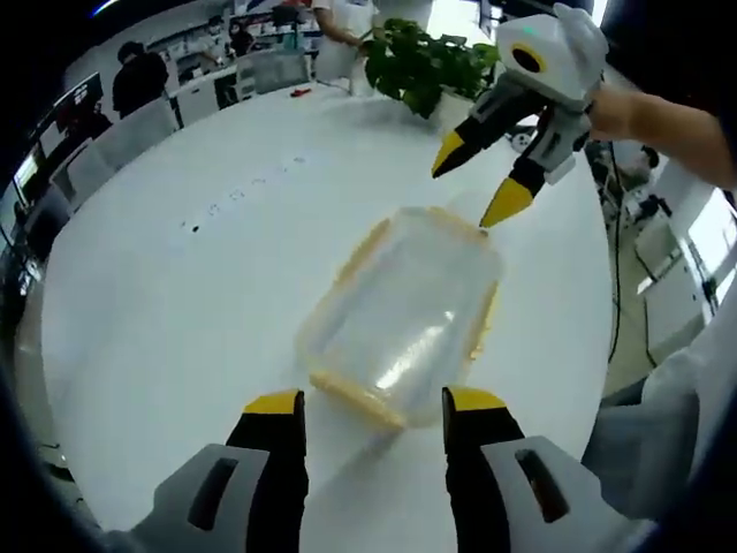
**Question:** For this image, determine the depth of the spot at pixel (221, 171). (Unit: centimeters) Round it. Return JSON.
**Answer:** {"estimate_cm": 35}

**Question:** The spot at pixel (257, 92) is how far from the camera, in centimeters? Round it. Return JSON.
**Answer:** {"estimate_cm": 153}

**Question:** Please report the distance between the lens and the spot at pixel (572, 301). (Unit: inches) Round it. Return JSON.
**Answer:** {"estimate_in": 11}

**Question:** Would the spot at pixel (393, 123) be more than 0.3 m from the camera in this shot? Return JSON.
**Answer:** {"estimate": true}

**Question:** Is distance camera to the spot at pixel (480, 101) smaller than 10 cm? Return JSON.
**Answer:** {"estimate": false}

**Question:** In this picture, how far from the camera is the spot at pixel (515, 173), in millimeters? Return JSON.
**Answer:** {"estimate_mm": 151}

